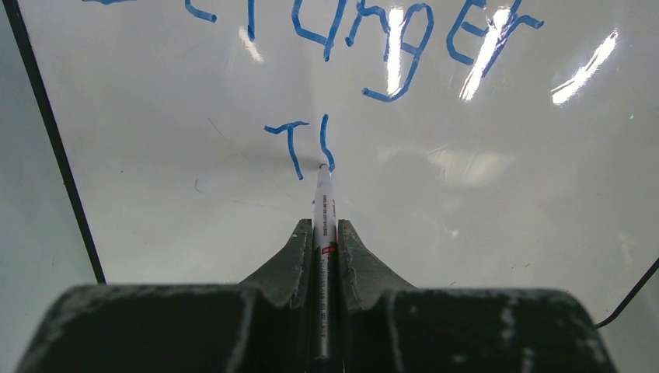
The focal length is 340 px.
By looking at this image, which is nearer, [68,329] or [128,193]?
[68,329]

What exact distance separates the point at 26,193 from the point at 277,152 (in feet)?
0.806

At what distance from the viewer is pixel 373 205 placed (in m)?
0.220

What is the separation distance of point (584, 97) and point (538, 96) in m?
0.027

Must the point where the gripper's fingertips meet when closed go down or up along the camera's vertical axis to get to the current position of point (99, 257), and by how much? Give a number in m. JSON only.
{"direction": "down", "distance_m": 0.031}

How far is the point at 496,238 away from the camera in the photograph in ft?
0.784

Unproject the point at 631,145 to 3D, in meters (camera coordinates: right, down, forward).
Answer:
(0.185, -0.026, 0.205)

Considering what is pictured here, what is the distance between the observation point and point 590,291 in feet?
0.893

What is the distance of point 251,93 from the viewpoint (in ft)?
0.589

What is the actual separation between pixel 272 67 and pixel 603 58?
177 millimetres

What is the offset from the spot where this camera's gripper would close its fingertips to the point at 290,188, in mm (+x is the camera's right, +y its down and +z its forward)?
(-25, -18, 62)

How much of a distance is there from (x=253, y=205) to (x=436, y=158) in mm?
119

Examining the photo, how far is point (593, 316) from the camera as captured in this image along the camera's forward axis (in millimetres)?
288

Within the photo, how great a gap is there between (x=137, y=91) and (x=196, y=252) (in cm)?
11.3

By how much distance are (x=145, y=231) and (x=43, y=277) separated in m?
0.128

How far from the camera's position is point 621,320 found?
355 mm

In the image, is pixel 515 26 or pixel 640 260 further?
pixel 640 260

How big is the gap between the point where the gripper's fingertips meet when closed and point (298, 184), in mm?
67

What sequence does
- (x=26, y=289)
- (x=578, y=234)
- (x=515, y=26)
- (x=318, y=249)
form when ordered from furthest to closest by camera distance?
(x=26, y=289), (x=578, y=234), (x=515, y=26), (x=318, y=249)

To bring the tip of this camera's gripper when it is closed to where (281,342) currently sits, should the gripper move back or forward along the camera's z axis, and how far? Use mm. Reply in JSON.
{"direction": "back", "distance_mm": 102}

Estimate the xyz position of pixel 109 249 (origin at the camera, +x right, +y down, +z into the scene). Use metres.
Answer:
(-0.154, 0.043, 0.230)

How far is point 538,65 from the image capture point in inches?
7.01

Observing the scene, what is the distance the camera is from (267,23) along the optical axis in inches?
6.39

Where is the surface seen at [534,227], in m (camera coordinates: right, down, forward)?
(0.143, 0.029, 0.235)

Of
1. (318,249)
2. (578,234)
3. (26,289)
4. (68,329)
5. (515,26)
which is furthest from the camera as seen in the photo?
(26,289)

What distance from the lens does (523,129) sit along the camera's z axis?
197 mm
